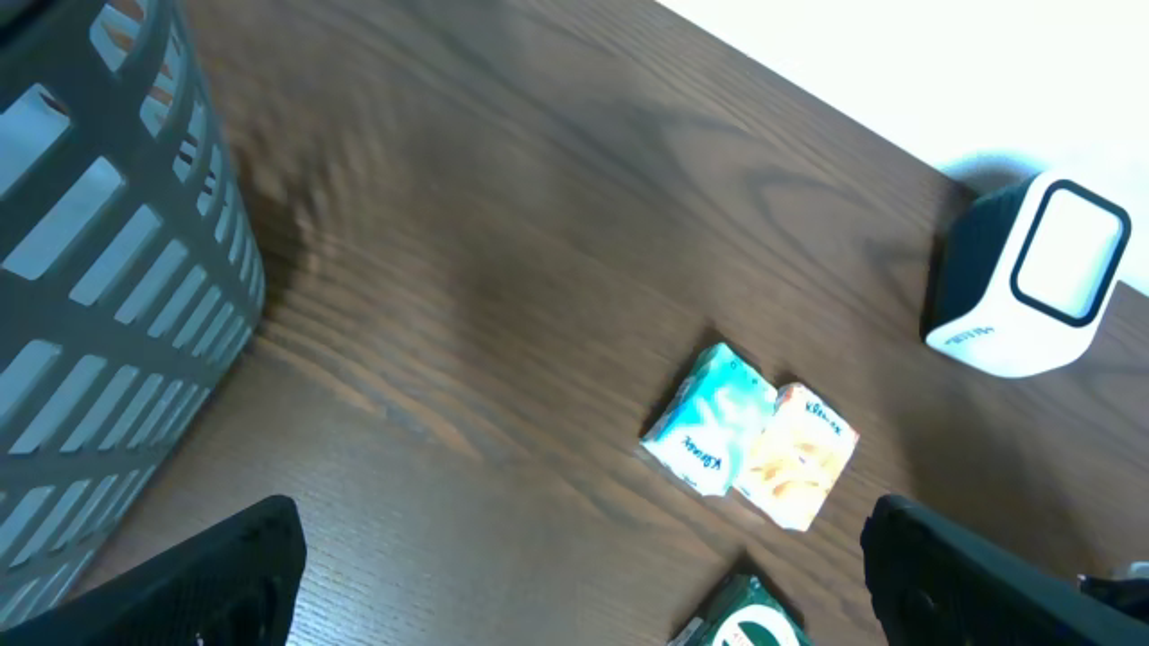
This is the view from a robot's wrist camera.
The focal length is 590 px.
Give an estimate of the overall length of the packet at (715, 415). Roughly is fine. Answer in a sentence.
It's about 8 centimetres long.
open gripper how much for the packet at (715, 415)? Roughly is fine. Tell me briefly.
Just about 5 centimetres.
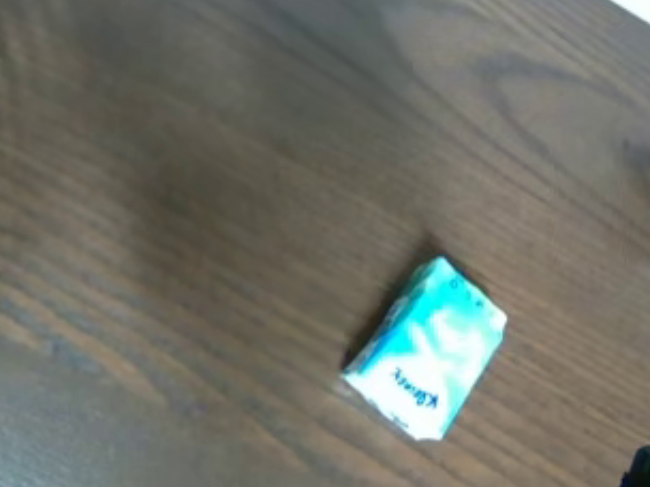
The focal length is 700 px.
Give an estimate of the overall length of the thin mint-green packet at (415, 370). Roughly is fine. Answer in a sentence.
It's about 8 centimetres long.
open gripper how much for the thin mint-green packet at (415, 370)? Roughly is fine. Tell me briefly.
Just about 5 centimetres.
